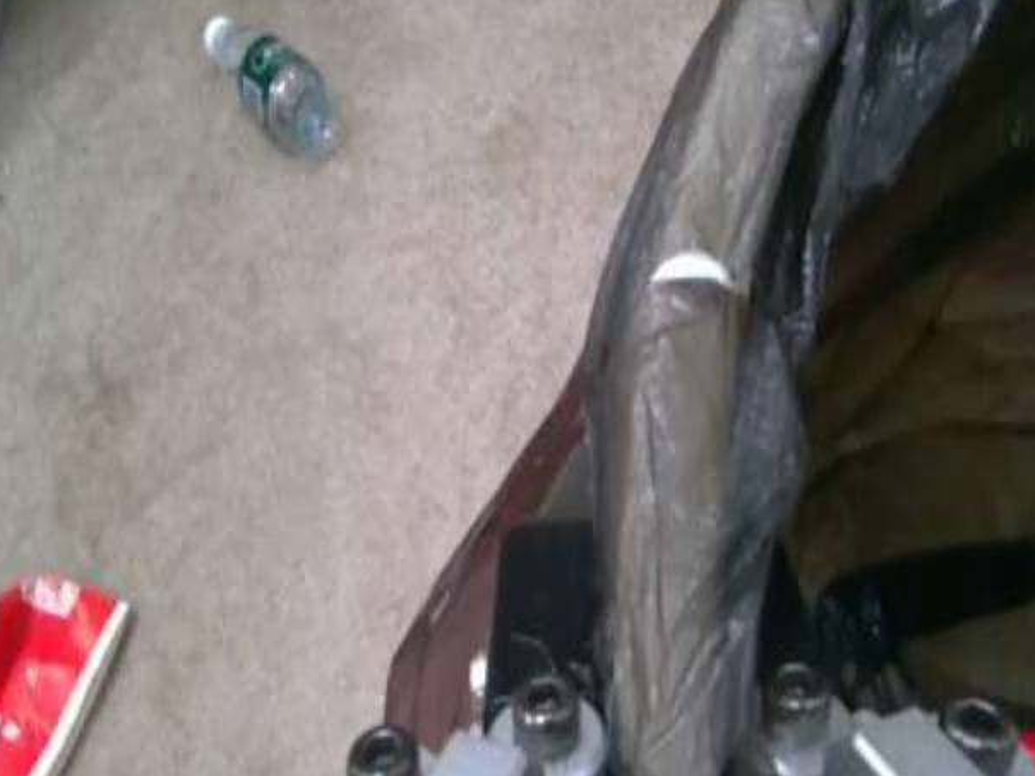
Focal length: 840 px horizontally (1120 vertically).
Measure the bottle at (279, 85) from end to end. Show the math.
Actual span ≈ 15.3 cm
Edges: (234, 21), (328, 154)
Span in pixels = √((328 − 234)² + (154 − 21)²) = 163 px
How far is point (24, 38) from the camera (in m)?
0.845
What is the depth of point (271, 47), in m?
0.721
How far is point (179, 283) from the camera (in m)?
0.678
